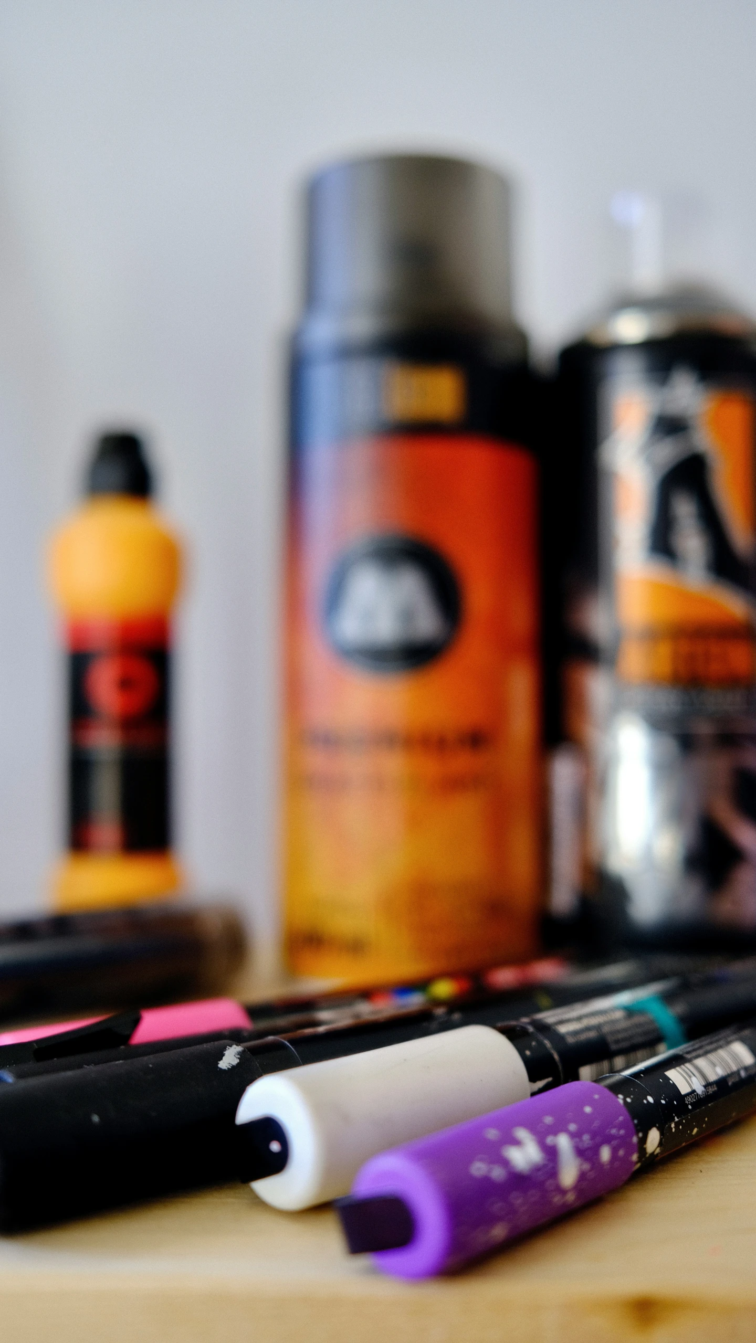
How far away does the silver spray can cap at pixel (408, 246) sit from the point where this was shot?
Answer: Roughly 36.9 centimeters
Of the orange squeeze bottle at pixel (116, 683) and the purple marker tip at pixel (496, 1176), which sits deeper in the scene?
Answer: The orange squeeze bottle
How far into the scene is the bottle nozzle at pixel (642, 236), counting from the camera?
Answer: Roughly 40.7 centimeters
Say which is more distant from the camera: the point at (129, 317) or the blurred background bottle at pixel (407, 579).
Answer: The point at (129, 317)
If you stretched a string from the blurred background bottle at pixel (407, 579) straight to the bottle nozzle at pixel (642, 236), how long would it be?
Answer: Roughly 11.9 centimeters
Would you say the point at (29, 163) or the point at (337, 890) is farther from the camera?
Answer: The point at (29, 163)
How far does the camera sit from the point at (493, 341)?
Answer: Roughly 37.3 centimeters
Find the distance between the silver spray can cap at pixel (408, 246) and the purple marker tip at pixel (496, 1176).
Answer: Roughly 22.5 centimeters
